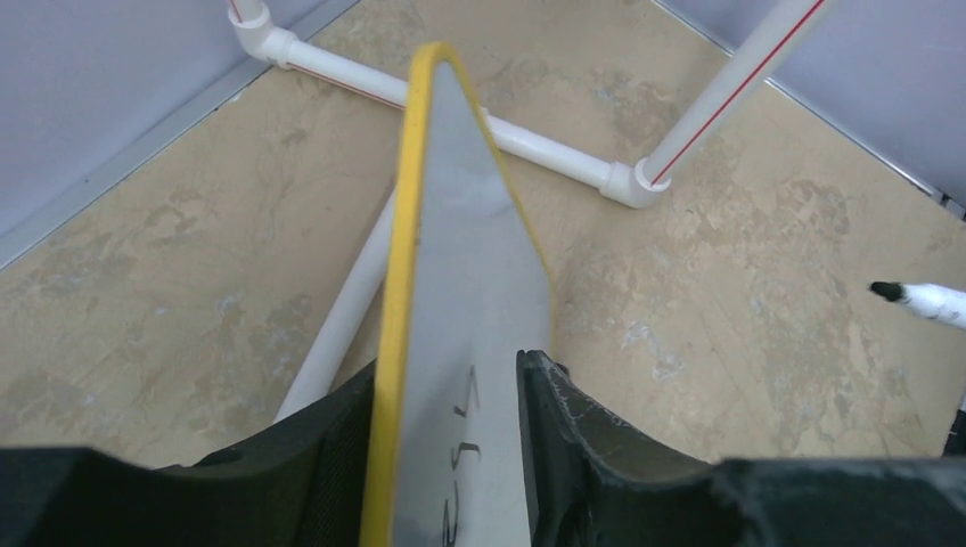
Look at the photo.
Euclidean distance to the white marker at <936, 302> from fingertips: 12 cm
